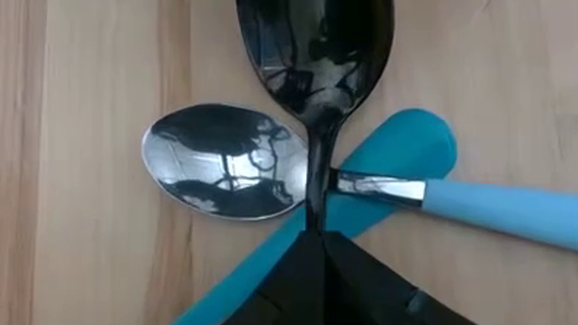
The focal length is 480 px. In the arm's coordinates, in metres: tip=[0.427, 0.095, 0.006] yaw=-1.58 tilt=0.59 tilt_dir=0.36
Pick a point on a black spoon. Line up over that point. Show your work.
Black spoon: pixel (314, 6)
Spot straight below the gripper: (323, 250)
Offset right in the image ≈ 0.000 m
Offset up in the image ≈ 0.057 m
Image right, in the arm's axes = (cos(yaw), sin(yaw)) = (cos(-1.58), sin(-1.58)) = (-0.009, -1.000)
Image up, in the arm's axes = (-sin(yaw), cos(yaw)) = (1.000, -0.009)
Move = offset right * image right + offset up * image up = 0.000 * (-0.009, -1.000) + 0.057 * (1.000, -0.009) = (0.057, -0.001) m
Target = tip + move = (0.427, 0.095) + (0.057, -0.001) = (0.484, 0.094) m
Length of the move = sqrt(0.057^2 + (-0.001)^2) = 0.057 m
Lined up already (within 0.02 m)? 0.057 >= 0.02, so no
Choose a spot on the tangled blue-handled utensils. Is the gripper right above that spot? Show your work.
Tangled blue-handled utensils: pixel (562, 213)
Spot straight below the gripper: (323, 250)
Offset right in the image ≈ 0.055 m
Offset up in the image ≈ 0.009 m
Image right, in the arm's axes = (cos(yaw), sin(yaw)) = (cos(-1.58), sin(-1.58)) = (-0.009, -1.000)
Image up, in the arm's axes = (-sin(yaw), cos(yaw)) = (1.000, -0.009)
Move = offset right * image right + offset up * image up = 0.055 * (-0.009, -1.000) + 0.009 * (1.000, -0.009) = (0.009, -0.055) m
Target = tip + move = (0.427, 0.095) + (0.009, -0.055) = (0.436, 0.040) m
Length of the move = sqrt(0.009^2 + (-0.055)^2) = 0.056 m
Lined up (within 0.02 m)? 0.056 >= 0.02, so no
